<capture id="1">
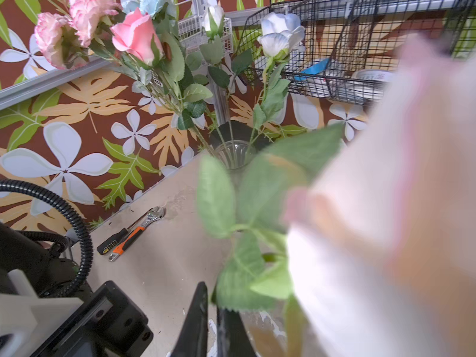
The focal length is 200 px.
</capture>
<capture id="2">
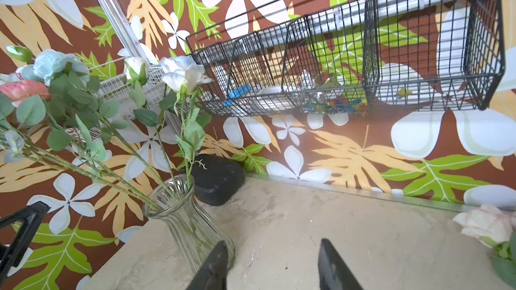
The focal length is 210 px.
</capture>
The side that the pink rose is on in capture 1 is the left.
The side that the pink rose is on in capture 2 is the left.
